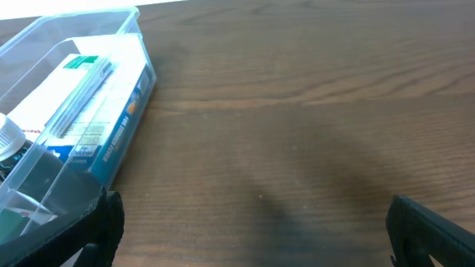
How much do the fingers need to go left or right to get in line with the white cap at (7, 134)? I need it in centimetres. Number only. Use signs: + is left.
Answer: 16.0
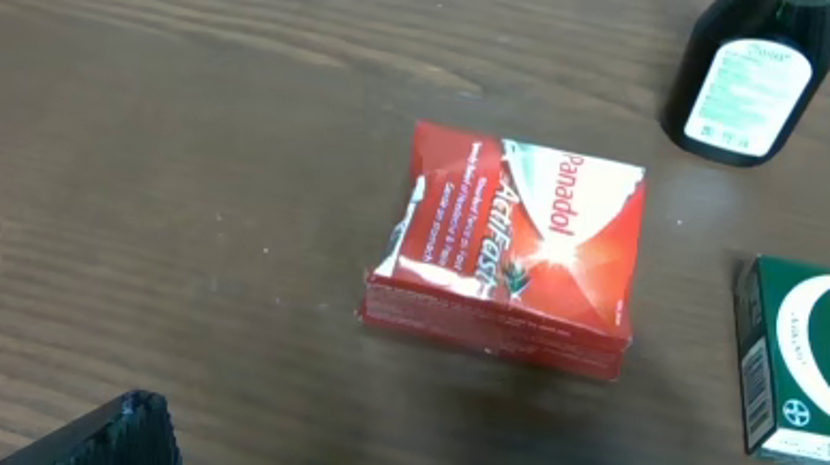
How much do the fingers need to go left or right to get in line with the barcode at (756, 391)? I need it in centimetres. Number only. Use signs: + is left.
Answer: -8.5
